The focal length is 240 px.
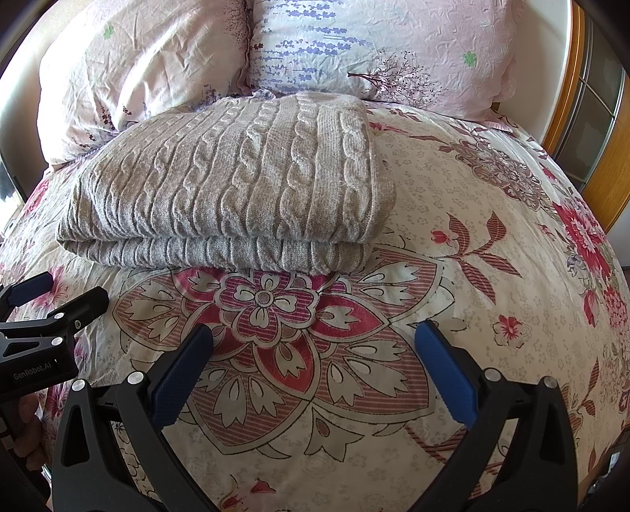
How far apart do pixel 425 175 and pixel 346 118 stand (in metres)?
0.099

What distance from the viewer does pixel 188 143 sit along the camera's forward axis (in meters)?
0.122

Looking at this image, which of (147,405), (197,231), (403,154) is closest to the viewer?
(147,405)

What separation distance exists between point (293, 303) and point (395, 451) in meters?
0.089

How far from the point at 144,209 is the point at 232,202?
5.4cm

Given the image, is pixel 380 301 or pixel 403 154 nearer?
pixel 380 301

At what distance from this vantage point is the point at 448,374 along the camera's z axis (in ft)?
0.237

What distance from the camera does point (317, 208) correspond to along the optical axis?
0.339ft

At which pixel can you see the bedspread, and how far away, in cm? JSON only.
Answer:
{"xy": [492, 275], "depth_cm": 12.4}

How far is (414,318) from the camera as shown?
114 millimetres

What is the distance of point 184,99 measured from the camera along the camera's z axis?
24.8 centimetres

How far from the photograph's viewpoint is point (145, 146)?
0.124 meters

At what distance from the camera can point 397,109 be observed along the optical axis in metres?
0.282

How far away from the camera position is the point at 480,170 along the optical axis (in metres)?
0.203

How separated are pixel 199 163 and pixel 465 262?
16.9 centimetres

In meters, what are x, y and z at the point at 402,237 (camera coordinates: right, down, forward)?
(0.056, -0.011, 0.145)

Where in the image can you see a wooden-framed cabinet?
[590,130]

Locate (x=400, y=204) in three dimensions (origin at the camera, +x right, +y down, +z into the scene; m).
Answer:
(0.062, -0.036, 0.163)

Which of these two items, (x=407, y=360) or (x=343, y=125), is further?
(x=343, y=125)
